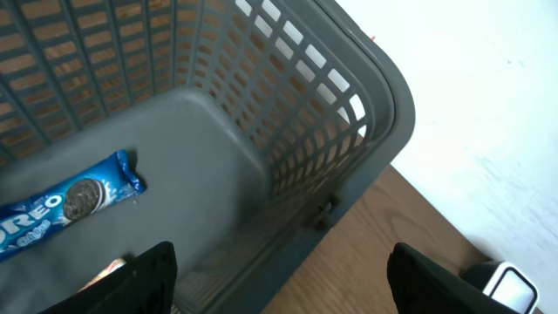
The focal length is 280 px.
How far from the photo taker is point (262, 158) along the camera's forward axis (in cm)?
45.1

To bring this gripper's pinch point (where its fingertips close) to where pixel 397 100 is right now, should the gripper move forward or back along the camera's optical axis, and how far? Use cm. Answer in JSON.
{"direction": "forward", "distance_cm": 15.2}

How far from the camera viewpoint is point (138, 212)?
0.362 meters

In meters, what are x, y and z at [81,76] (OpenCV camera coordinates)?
(-0.218, -0.089, 0.307)

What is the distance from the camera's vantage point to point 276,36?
0.318 m

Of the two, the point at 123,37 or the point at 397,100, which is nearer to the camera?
the point at 397,100

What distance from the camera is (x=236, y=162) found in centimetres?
44.3

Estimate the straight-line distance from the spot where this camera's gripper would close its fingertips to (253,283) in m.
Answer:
0.059

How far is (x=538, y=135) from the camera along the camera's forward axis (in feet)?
1.286

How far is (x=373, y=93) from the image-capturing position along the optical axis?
266 millimetres

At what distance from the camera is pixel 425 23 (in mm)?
408

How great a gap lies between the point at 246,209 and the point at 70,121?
0.249 meters

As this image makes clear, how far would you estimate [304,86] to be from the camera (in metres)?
0.325

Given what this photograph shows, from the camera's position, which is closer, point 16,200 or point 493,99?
point 16,200

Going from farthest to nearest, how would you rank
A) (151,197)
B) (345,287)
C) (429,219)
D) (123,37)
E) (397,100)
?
(429,219) > (345,287) > (151,197) > (123,37) > (397,100)

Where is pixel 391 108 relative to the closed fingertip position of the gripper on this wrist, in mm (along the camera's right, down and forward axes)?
(98, -77, 153)

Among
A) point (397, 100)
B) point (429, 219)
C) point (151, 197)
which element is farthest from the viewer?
point (429, 219)

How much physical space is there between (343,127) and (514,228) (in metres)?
0.417

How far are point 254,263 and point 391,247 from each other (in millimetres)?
431

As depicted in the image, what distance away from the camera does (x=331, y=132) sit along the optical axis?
1.091 ft

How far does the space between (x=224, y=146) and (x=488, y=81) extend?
396 mm

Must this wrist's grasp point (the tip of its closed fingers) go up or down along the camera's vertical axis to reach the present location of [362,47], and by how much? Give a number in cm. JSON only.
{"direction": "up", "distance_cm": 13.7}

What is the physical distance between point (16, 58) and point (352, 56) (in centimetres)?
30.1

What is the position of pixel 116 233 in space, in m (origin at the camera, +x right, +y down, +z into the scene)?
(-0.201, 0.092, 0.344)

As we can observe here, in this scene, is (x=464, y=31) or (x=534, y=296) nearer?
(x=464, y=31)

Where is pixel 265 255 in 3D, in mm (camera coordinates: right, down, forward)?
(-9, 55, 161)

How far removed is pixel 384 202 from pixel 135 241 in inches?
16.99
